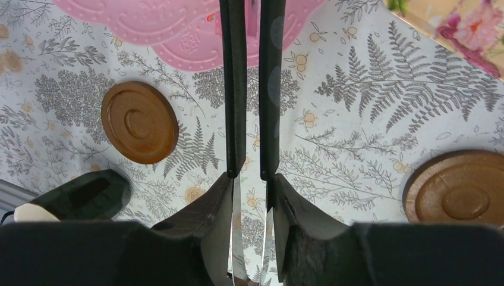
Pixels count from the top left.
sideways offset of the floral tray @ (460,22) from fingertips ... 6.7 inches to the right
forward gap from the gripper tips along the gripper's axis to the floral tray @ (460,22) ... 5.1 inches
